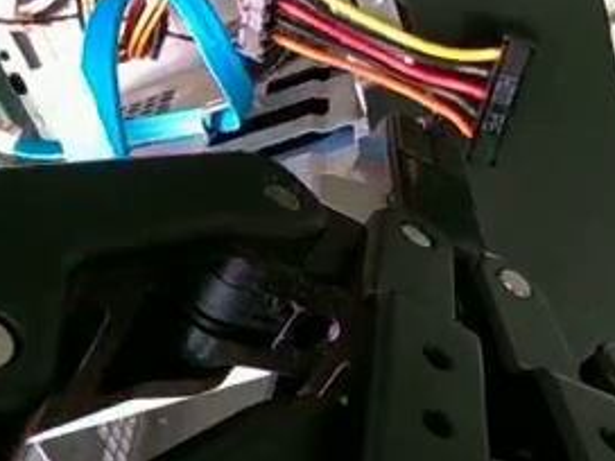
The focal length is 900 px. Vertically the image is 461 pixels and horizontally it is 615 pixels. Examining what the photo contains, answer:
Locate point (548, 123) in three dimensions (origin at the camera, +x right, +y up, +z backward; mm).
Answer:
(48, 21, -176)

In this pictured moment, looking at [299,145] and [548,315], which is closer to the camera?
[548,315]

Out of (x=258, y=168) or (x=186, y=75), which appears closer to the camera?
(x=258, y=168)

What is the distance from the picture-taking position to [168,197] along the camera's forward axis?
0.341 feet

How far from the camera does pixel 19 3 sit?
1.052 feet

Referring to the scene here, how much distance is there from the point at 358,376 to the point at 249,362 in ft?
0.09

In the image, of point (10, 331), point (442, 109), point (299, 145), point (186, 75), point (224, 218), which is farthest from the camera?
point (186, 75)

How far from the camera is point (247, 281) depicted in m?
0.11

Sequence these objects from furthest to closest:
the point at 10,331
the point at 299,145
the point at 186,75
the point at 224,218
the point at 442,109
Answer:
1. the point at 186,75
2. the point at 299,145
3. the point at 442,109
4. the point at 224,218
5. the point at 10,331

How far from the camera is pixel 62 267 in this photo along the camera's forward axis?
3.40 inches

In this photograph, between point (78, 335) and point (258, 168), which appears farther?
point (258, 168)

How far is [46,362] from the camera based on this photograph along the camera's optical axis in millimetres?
76

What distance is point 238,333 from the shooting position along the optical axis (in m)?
0.11

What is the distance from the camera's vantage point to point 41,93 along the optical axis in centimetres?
34.8

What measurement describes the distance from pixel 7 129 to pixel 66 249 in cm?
21.8

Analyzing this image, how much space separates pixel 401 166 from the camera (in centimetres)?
14.5

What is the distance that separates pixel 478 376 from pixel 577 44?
0.10 m

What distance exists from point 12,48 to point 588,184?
238 mm

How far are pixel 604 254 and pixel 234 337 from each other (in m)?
0.11

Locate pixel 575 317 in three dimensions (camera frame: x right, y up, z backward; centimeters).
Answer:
(6.0, -1.9, -19.7)

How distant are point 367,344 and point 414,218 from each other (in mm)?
41

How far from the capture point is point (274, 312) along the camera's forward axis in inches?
4.42

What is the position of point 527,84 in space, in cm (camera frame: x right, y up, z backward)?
(4.3, 2.8, -17.2)
